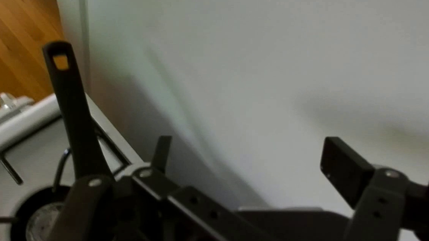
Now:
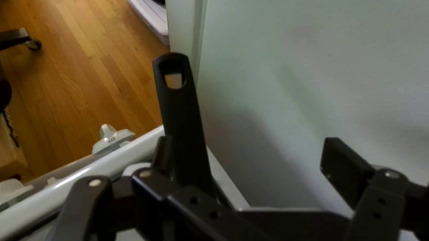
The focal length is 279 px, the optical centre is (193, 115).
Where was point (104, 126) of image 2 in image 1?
[2, 95]
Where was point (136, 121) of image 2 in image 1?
[32, 82]
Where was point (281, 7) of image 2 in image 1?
[139, 5]
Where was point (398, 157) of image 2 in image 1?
[211, 106]
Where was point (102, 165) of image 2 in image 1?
[6, 129]
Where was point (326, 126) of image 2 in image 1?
[177, 88]
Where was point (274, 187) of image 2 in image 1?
[156, 133]
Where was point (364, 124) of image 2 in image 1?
[194, 87]
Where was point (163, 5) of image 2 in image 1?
out of view
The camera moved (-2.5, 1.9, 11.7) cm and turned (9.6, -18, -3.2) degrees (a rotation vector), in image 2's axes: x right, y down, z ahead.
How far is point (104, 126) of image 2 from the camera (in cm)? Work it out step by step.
Match in image 1: (2, 95)
Lens distortion: small
Without the rotation = (2, 95) rotated by (-9.6, 18, 3.2) degrees = (111, 135)
Parallax in y = 135 - 126 = 9 px, too small to triangulate
Depth ≈ 35.7 cm
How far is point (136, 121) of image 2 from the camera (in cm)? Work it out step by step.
Match in image 1: (32, 82)
Lens distortion: small
Without the rotation = (32, 82) rotated by (-9.6, 18, 3.2) degrees = (135, 125)
Parallax in y = 125 - 121 = 4 px, too small to triangulate
Depth ≈ 138.5 cm
